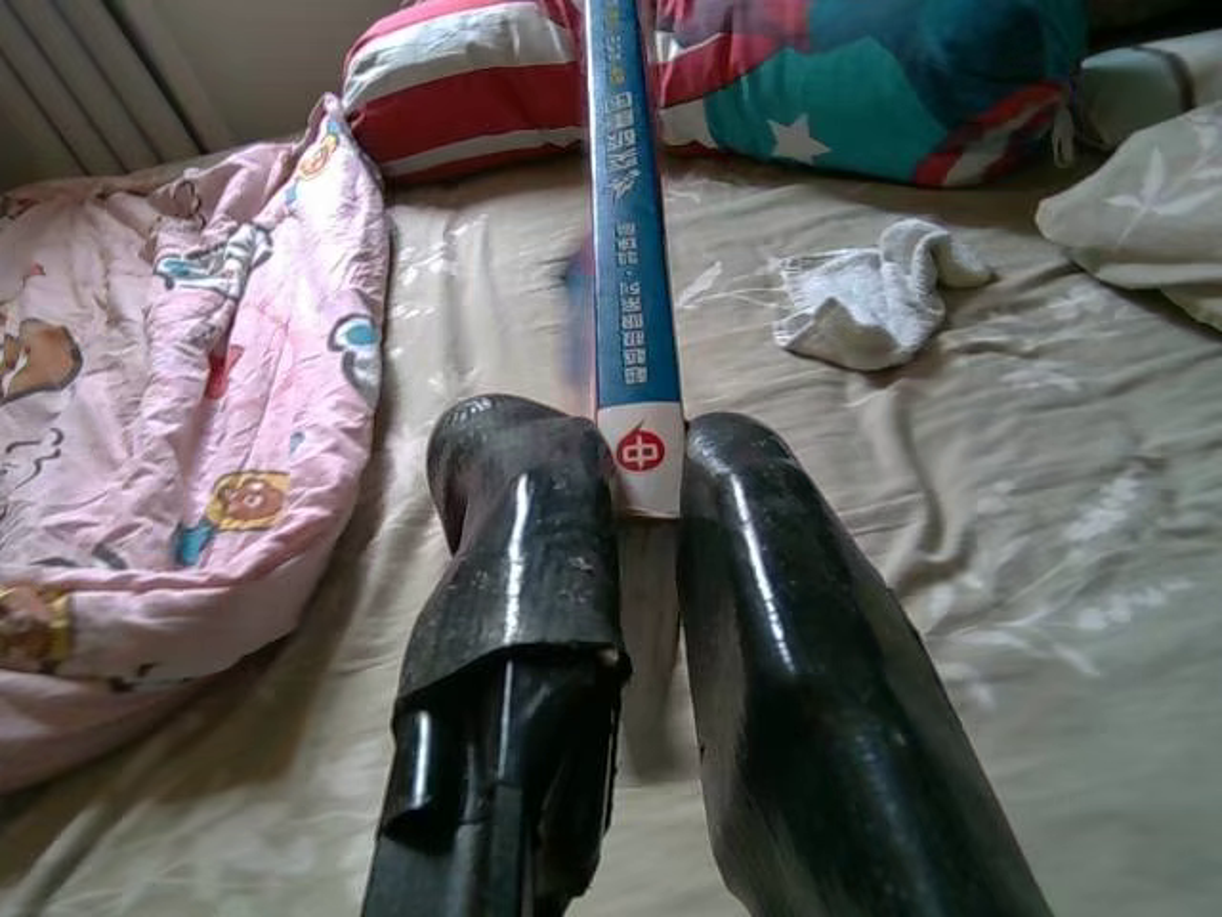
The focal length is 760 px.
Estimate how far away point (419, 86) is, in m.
0.928
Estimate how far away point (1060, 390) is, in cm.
54.5
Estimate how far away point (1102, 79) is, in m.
0.735
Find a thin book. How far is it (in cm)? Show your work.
Position in the image: (627, 249)
Edge pixels: (592, 262), (664, 257)
Span in the image = √((664 − 592)² + (262 − 257)²) = 72 px
Actual span ≈ 1.0 cm
Distance from the camera = focal length × actual span ÷ span in the image = 760 × 1.0 ÷ 72 = 10.6 cm
